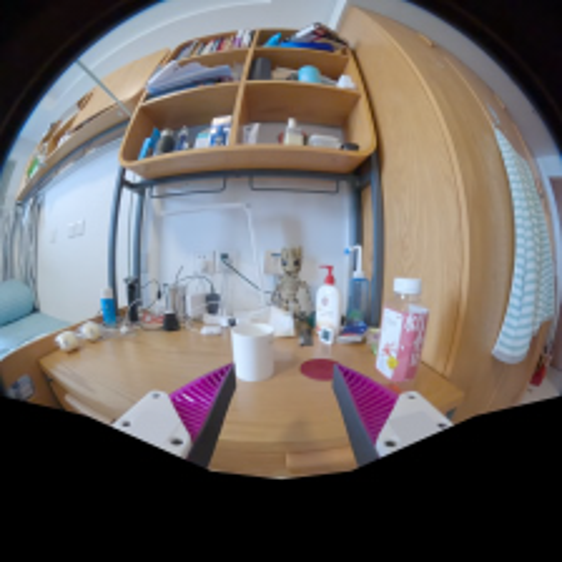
Work out which of the dark red coaster at (322, 370) and the white pump bottle at (327, 307) is closer to the camera. dark red coaster
Pick the nearer of the pale wood desk at (151, 377) and pixel (259, 272). pale wood desk at (151, 377)
Could you check if the white cup at (257, 349) is closer to the camera than 70 cm? Return a boolean. True
What is the Euclidean distance between the pale wood desk at (151, 377) and the white pump bottle at (327, 307)? Answer in centimetres. Just the number. 44.3
Compute the depth difference, pixel (342, 307) minus pixel (274, 322). Answer in centimetres. Just the number. 23.3
